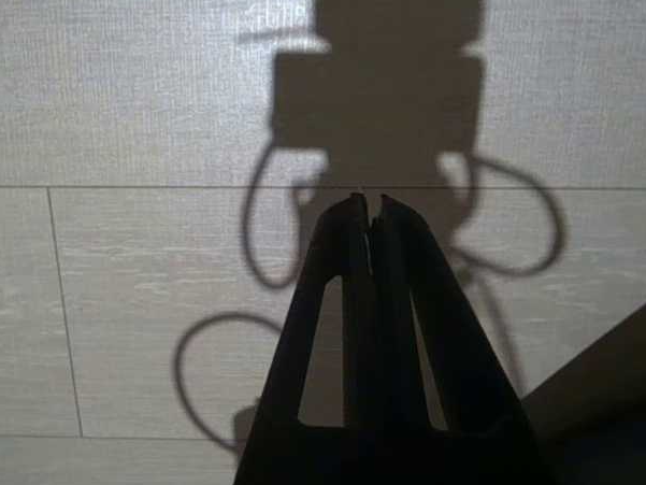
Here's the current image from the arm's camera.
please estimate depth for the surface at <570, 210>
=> Somewhere near 0.461 m.
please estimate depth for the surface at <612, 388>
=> Somewhere near 0.503 m.
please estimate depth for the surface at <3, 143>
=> Somewhere near 0.444 m.
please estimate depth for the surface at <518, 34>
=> Somewhere near 0.424 m.
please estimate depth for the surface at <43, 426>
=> Somewhere near 0.517 m.
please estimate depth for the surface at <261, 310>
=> Somewhere near 0.483 m.
